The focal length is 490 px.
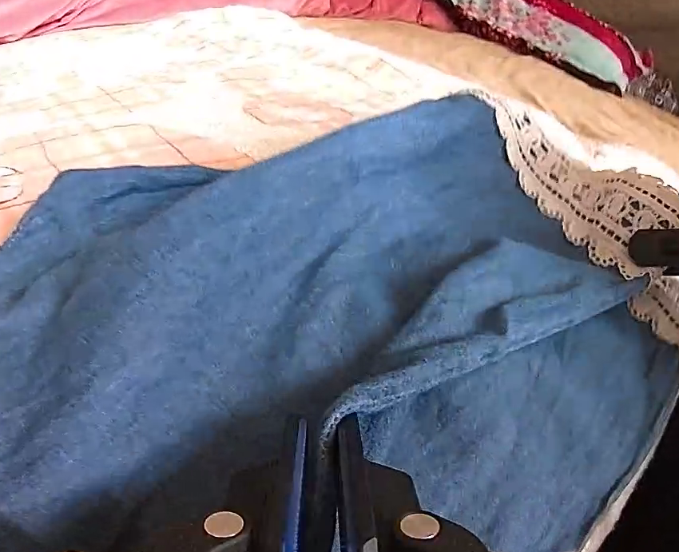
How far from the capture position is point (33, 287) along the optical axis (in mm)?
155

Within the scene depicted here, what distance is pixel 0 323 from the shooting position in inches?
5.53

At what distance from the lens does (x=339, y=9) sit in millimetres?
944

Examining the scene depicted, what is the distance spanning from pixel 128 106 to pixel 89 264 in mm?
269

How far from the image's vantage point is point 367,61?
0.577 metres

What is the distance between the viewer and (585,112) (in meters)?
0.649

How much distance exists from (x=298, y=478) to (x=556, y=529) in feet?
0.328

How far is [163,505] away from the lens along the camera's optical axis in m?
0.116

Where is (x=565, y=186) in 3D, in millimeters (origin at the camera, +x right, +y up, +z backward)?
(140, 57, -279)

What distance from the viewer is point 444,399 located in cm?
15.8

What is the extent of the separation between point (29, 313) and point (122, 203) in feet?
0.261

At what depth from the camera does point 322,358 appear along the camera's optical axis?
0.164 meters

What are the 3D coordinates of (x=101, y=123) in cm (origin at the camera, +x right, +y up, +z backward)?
(-18.7, 12.5, -34.7)

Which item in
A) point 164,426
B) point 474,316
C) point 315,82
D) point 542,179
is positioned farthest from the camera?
point 315,82

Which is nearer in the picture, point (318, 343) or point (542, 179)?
point (318, 343)

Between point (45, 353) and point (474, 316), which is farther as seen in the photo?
point (474, 316)

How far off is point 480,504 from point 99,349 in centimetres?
12.8

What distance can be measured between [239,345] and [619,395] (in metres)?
0.158

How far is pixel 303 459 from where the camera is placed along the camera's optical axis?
0.325 feet

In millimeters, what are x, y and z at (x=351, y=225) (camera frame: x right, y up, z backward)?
(6, 23, -219)

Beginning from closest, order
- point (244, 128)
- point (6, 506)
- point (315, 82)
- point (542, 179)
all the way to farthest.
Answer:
point (6, 506) < point (542, 179) < point (244, 128) < point (315, 82)

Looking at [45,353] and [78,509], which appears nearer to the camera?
[78,509]

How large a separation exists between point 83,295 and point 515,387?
159 millimetres
